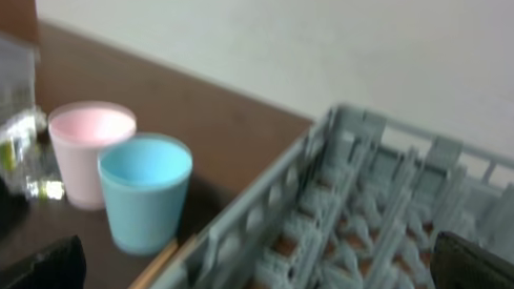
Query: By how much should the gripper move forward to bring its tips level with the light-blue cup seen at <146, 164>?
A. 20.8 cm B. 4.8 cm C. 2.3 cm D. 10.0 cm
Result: A
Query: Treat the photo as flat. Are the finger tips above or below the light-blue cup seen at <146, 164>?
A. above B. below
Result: B
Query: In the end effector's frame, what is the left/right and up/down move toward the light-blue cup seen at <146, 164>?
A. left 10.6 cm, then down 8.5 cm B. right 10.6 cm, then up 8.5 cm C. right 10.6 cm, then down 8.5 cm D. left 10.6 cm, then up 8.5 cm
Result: A
